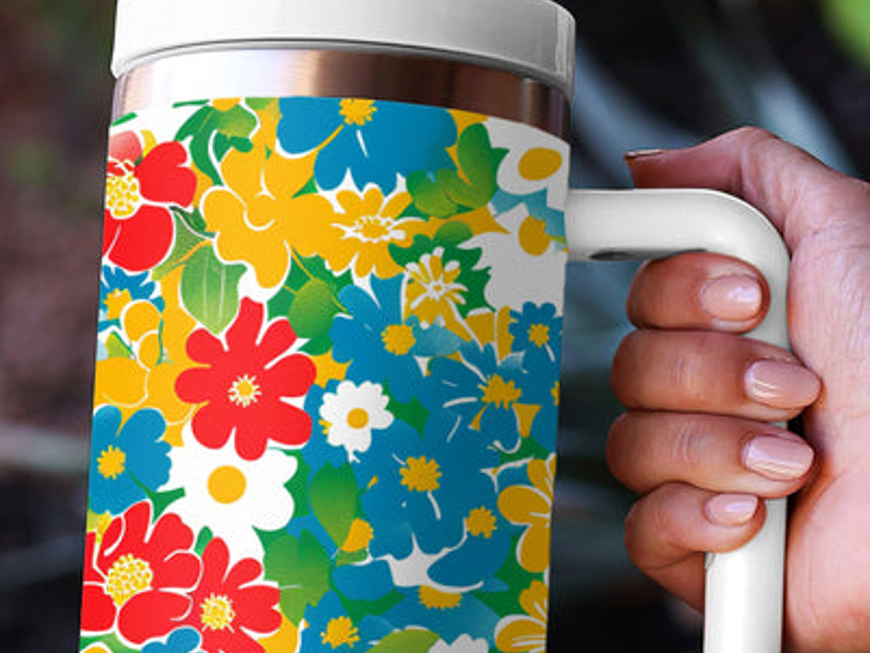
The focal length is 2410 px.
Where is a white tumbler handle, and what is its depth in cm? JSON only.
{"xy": [727, 573], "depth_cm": 55.4}
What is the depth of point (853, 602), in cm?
59.2
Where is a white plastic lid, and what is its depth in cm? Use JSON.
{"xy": [346, 7], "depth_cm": 51.5}
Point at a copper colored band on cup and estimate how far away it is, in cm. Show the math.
Location: (343, 81)
Opposite edges: (126, 72), (565, 98)
Size in pixels = sqrt((565 - 126)^2 + (98 - 72)^2) = 440 px
True size: about 9.5 cm
Distance from the camera = focal length * true size / size in pixels = 2410 * 9.5 / 440 = 52.0 cm
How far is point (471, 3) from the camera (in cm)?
52.1
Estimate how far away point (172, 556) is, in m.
0.525
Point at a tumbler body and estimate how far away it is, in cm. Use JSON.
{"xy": [311, 630], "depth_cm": 51.8}
